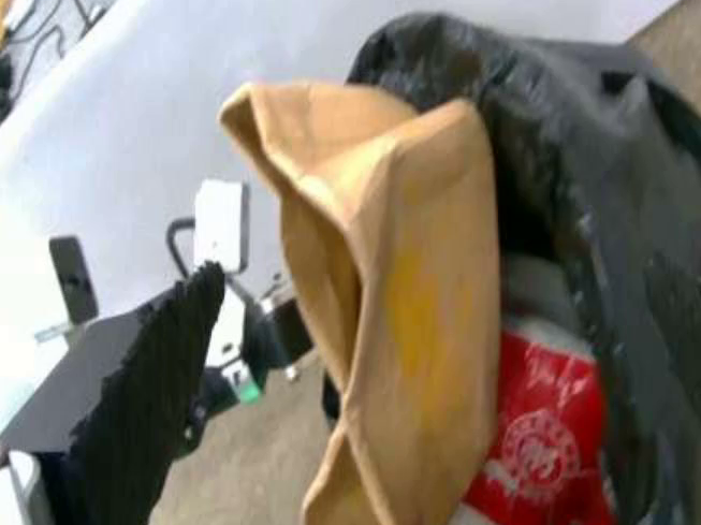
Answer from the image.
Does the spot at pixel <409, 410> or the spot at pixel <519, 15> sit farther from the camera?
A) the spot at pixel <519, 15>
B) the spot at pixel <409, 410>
A
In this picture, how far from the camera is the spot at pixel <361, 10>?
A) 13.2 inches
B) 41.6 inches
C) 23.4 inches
C
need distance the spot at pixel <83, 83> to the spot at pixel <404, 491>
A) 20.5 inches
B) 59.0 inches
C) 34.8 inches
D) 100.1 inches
A
